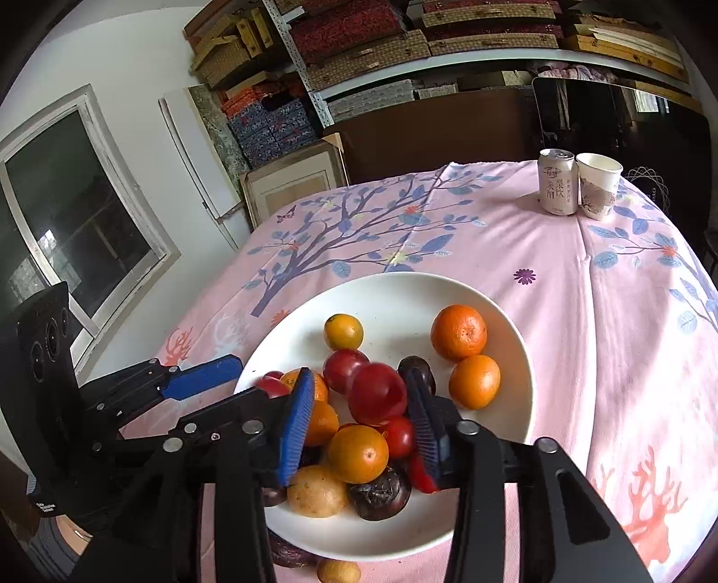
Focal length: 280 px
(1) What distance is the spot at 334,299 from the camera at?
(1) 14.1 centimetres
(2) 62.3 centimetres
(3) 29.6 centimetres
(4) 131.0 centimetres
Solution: 3
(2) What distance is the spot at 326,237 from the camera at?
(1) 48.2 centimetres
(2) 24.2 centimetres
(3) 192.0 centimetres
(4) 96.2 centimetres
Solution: 1
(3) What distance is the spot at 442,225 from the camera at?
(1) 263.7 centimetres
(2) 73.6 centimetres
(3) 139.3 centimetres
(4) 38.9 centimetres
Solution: 4
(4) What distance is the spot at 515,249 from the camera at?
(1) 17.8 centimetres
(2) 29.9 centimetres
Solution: 2
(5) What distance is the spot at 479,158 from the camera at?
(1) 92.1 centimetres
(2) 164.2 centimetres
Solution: 1
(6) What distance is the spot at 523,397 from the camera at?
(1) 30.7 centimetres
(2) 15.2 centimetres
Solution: 2
